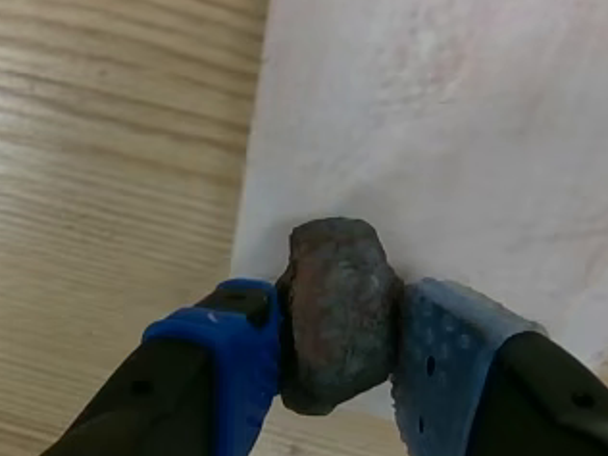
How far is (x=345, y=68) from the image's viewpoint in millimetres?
105

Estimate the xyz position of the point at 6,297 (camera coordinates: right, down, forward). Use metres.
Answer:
(-0.060, 0.014, 0.147)

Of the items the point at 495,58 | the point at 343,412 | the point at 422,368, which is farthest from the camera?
the point at 343,412

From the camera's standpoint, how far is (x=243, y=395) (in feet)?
0.390

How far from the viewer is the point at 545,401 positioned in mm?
94

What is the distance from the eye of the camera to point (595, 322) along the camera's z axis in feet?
0.389

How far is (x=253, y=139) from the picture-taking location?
0.112 m

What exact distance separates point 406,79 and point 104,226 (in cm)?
6.3

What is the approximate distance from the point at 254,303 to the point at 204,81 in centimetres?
3.7

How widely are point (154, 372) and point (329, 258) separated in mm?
37

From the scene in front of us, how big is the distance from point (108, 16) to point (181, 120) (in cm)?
2.0

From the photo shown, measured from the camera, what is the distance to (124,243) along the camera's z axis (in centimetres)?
13.9

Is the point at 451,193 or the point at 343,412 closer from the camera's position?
the point at 451,193

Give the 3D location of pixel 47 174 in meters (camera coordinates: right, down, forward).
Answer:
(-0.046, -0.010, 0.135)

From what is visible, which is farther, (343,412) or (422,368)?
(343,412)

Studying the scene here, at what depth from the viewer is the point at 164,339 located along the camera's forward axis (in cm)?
11.1

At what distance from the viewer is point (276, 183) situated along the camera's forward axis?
113 millimetres

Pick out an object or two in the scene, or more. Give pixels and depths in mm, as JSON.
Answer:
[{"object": "dark mineral", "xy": [337, 308], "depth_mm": 126}, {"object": "white streak plate", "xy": [535, 97], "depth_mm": 103}]
